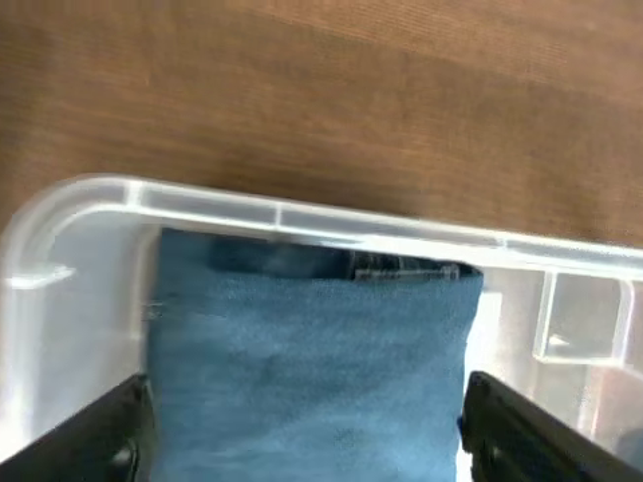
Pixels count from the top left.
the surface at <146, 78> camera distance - 9.7 inches
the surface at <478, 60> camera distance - 11.6 inches
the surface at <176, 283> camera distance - 7.4 inches
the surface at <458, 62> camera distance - 11.4 inches
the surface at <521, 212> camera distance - 12.3 inches
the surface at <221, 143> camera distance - 10.2 inches
